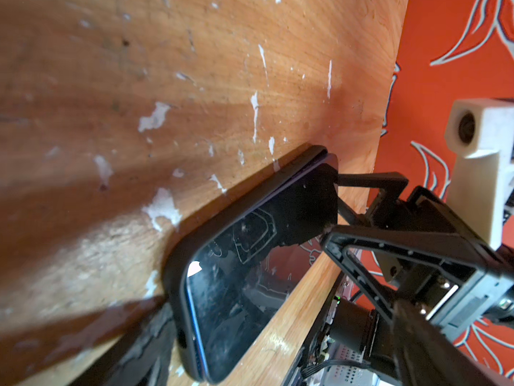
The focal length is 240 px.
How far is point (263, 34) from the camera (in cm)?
11.2
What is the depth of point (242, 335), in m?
0.126
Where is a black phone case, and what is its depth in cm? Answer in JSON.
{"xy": [189, 245], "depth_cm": 9.4}
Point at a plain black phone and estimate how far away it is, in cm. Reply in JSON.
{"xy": [235, 268], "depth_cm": 11.4}
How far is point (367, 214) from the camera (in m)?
0.232
